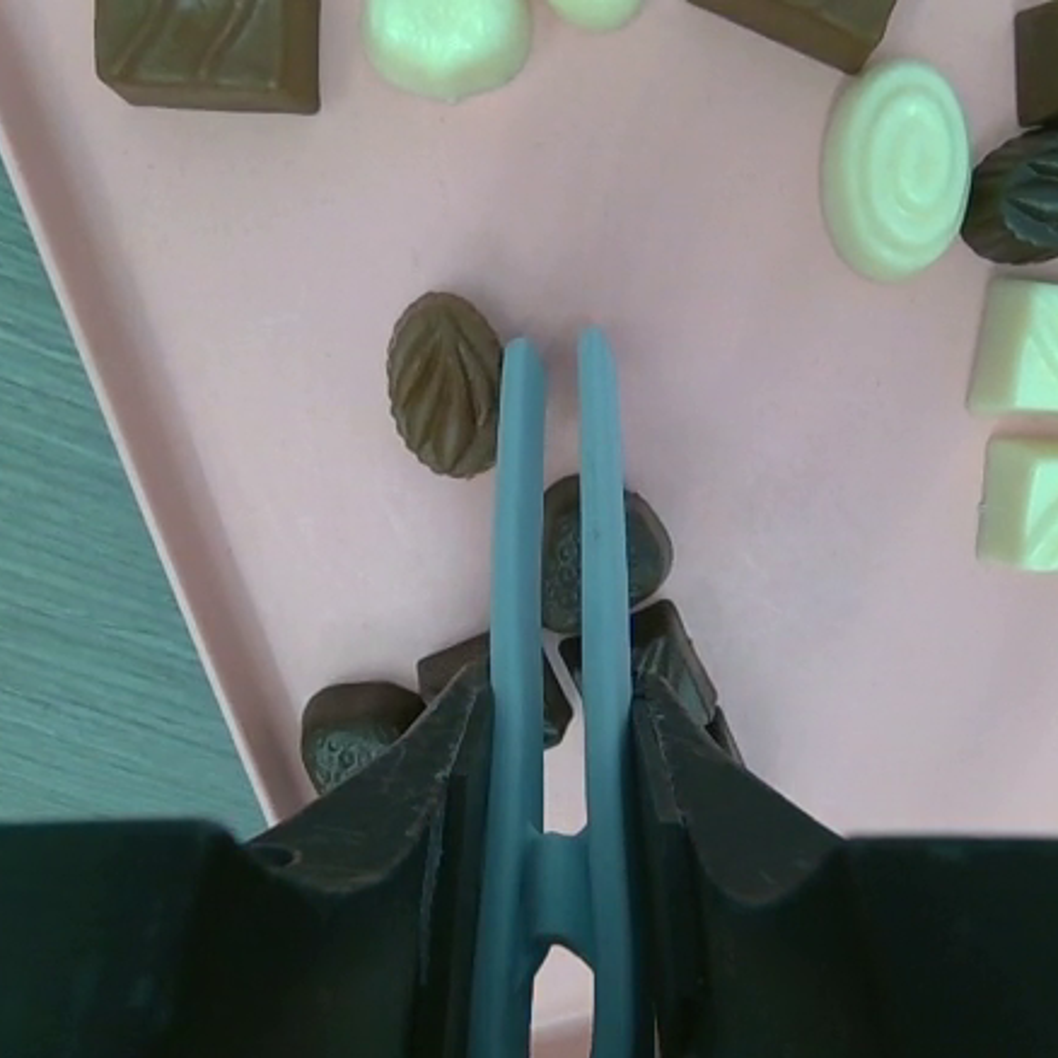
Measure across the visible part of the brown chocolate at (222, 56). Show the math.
Physical span ≈ 3.6 cm
Edges: (95, 56), (317, 56)
Span in the image = 317 - 95 = 222 px
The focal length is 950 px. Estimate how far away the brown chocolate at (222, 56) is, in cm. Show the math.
Distance from the camera = focal length × physical span / span in the image = 950 × 3.6 / 222 = 15.4 cm
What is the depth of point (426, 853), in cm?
7.7
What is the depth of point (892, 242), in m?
0.172
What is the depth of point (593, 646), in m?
0.129
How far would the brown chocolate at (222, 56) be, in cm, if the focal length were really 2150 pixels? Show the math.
Distance from the camera = focal length × physical span / span in the image = 2150 × 3.6 / 222 = 34.9 cm
